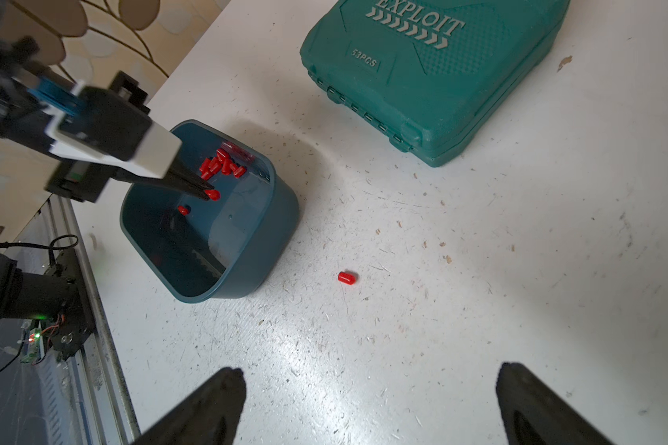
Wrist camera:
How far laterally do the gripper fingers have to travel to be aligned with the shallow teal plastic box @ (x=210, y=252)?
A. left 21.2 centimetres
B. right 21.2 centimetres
A. left 21.2 centimetres
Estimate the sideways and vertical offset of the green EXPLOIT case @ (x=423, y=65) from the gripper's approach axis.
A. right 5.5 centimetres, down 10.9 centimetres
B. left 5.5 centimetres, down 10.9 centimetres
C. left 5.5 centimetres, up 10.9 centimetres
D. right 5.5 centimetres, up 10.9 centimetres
D. right 5.5 centimetres, up 10.9 centimetres
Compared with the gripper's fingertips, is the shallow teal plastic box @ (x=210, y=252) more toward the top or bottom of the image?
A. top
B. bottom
A. top
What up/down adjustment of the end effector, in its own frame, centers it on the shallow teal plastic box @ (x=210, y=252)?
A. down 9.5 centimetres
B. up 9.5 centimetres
A. down 9.5 centimetres
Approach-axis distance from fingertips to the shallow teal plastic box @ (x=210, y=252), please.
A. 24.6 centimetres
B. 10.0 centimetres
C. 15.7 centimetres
A. 24.6 centimetres
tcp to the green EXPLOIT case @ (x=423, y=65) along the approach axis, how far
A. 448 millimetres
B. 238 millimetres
B. 238 millimetres
